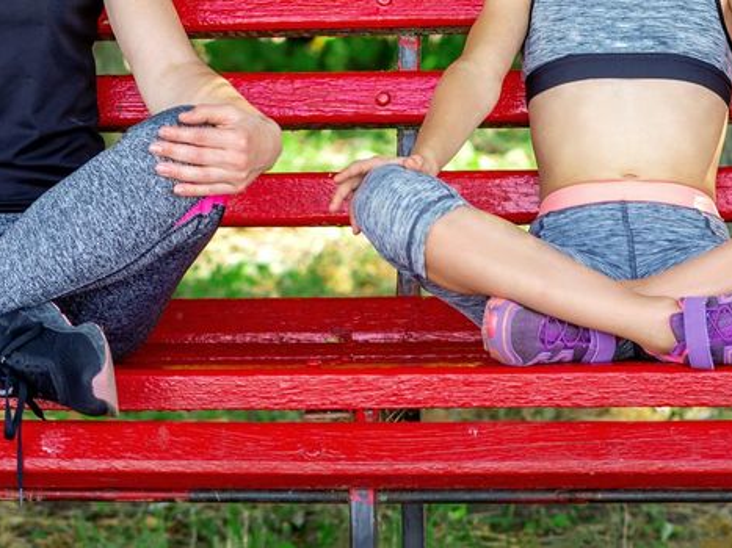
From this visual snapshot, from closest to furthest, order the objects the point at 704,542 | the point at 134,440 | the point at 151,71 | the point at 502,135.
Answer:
the point at 134,440, the point at 151,71, the point at 704,542, the point at 502,135

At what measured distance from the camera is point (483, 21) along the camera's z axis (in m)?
3.23

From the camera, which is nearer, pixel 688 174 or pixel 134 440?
pixel 134 440

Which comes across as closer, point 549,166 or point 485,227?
point 485,227

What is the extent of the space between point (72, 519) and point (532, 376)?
1.67m

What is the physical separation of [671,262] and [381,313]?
546mm

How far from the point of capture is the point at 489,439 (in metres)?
2.42

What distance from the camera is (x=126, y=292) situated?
2.62m

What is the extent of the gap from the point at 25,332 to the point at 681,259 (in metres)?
1.02

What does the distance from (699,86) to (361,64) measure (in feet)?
16.4

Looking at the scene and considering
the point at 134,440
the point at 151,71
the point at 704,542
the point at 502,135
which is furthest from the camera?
the point at 502,135

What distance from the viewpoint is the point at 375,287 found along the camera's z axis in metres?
5.41

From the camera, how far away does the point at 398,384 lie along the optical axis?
2378 millimetres

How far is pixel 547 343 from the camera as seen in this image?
2560 mm

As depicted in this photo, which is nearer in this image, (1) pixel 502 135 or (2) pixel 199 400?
(2) pixel 199 400

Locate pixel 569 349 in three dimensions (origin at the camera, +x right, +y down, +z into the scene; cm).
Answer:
(28, 11, 259)

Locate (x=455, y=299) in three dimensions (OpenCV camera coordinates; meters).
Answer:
(0.13, 0.04, 2.75)

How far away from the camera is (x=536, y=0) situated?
3.25 meters

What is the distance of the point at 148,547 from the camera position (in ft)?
11.3

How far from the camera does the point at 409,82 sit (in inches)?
131

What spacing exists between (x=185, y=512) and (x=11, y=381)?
152cm

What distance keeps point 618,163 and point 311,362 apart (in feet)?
2.24

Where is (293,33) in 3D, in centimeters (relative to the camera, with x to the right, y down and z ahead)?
(-13, -44, 334)
